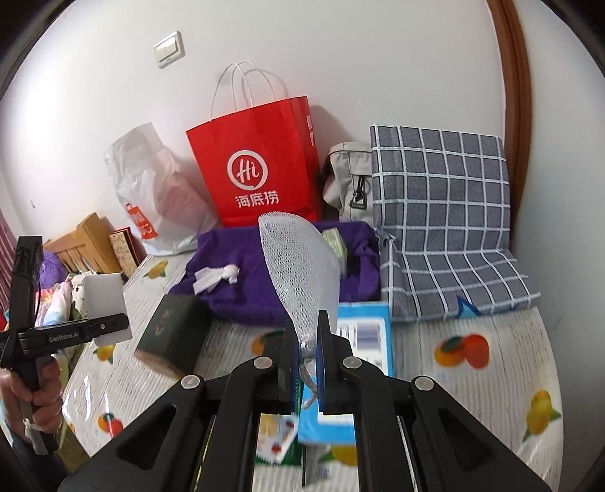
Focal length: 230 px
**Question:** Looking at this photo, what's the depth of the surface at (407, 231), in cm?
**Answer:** 35.1 centimeters.

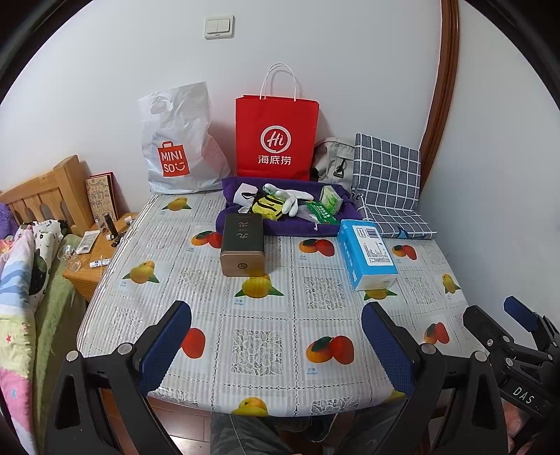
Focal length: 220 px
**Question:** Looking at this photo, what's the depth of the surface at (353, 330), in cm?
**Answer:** 34.4 centimeters.

